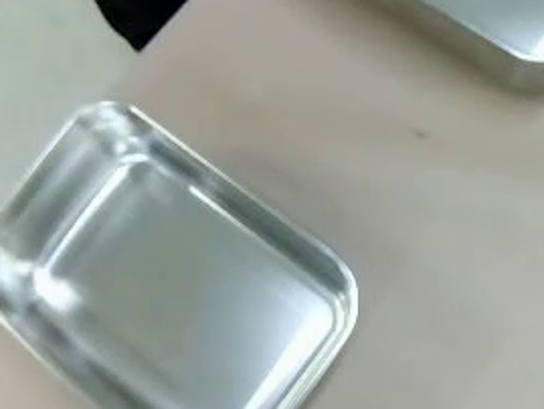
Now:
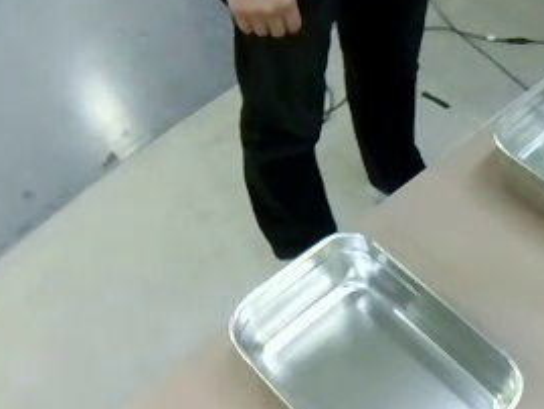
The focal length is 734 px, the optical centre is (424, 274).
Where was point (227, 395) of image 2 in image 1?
[9, 340]
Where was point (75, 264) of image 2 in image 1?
out of view
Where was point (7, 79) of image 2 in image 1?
out of view
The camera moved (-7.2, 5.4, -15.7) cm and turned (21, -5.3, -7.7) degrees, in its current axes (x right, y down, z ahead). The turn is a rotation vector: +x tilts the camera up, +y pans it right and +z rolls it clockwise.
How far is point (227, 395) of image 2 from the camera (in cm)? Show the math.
Match in image 1: (9, 340)
Lens distortion: too large to triangulate
Depth by eye ≈ 51.5 cm
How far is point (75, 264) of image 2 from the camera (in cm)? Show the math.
Match in image 1: out of view, so can't triangulate
Depth by eye ≈ 167.1 cm
